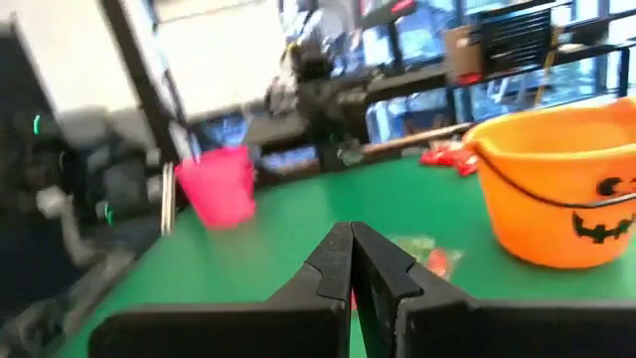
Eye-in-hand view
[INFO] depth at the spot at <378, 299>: 7.1 cm
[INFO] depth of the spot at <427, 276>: 6.7 cm
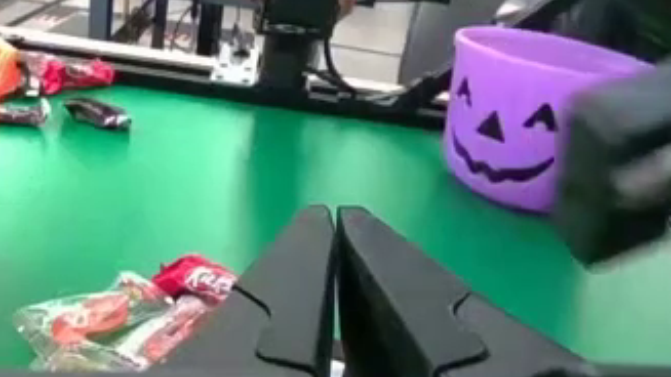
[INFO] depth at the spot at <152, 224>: 46.4 cm
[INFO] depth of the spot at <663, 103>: 14.8 cm
